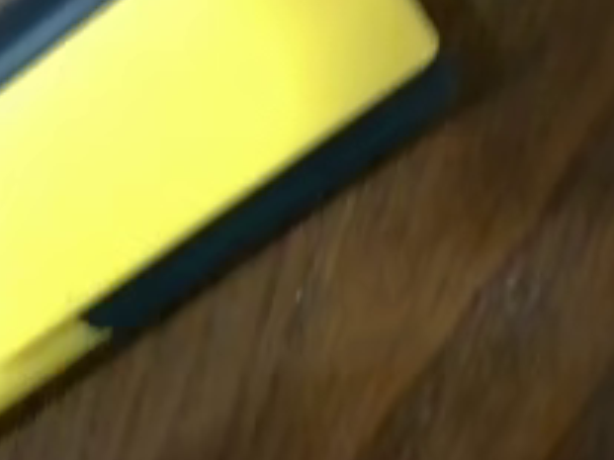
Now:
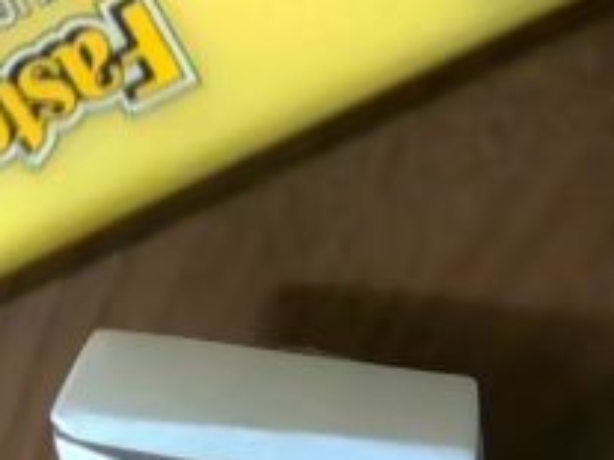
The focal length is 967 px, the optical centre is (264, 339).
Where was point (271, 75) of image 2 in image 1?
out of view
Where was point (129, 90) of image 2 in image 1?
out of view
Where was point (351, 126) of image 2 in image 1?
out of view
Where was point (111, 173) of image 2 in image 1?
out of view
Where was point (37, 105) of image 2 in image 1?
out of view
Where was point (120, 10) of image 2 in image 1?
out of view
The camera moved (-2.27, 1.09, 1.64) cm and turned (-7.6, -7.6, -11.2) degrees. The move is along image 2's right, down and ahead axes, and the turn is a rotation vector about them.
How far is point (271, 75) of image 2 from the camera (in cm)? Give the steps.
Same point in image 1: out of view, so can't triangulate
Depth ≈ 6.4 cm
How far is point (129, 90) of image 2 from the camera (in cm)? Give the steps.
Same point in image 1: out of view, so can't triangulate
Depth ≈ 6.7 cm
